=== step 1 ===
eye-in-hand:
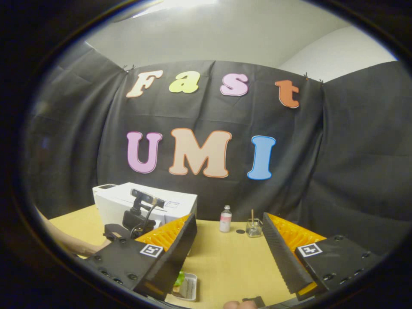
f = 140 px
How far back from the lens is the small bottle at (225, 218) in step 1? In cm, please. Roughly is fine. 67 centimetres
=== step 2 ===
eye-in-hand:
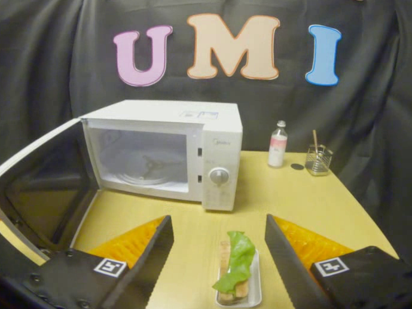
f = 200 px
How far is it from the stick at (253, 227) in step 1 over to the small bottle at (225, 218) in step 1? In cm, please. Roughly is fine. 16 centimetres
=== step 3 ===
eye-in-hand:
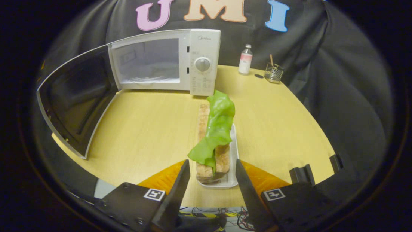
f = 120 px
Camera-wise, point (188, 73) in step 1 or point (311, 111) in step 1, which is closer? point (311, 111) in step 1
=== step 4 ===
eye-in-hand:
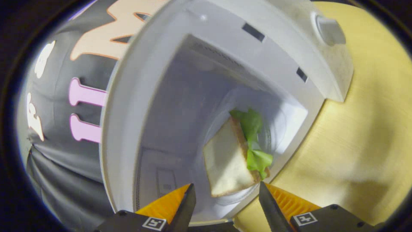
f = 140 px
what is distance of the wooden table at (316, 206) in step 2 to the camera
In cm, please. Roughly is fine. 49 centimetres
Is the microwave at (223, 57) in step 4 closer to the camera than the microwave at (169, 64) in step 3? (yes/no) yes
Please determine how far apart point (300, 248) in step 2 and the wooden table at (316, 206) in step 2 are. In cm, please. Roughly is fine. 50 centimetres
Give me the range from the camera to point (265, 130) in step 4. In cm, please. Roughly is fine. 20 centimetres
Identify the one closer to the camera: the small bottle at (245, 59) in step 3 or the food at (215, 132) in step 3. the food
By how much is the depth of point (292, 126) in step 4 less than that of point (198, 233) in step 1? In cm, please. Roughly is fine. 48 centimetres
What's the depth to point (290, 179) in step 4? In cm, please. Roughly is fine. 17 centimetres
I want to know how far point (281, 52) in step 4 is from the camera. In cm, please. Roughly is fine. 11 centimetres
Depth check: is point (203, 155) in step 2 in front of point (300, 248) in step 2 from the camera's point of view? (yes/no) no
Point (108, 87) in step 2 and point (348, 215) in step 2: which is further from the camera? point (108, 87) in step 2
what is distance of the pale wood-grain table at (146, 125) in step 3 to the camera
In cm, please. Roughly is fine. 31 centimetres
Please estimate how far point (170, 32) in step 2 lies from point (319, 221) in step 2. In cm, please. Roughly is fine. 92 centimetres
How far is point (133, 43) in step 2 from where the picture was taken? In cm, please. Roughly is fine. 67 centimetres
